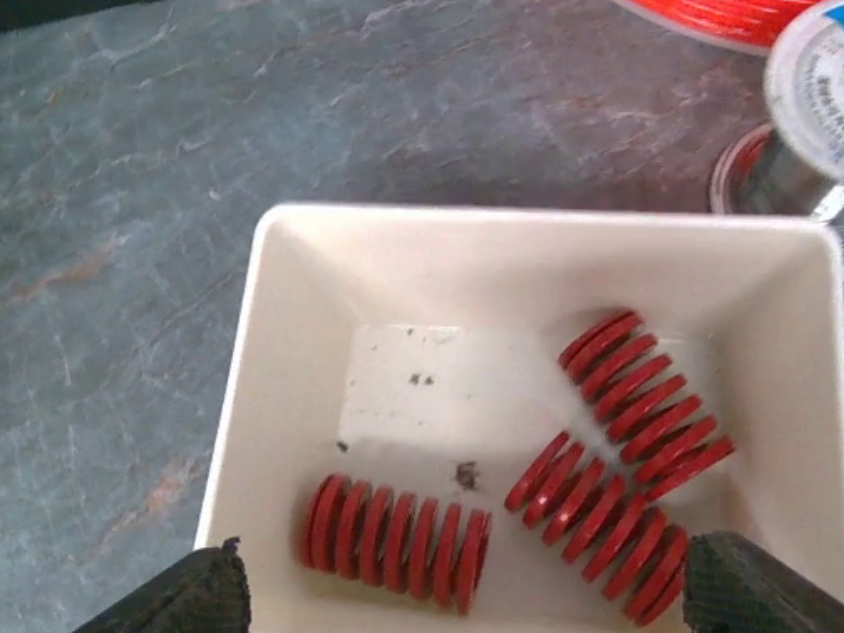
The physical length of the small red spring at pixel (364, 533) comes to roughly 2 inches.
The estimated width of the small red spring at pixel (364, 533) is 1 inch.
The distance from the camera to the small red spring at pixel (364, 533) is 7 inches.
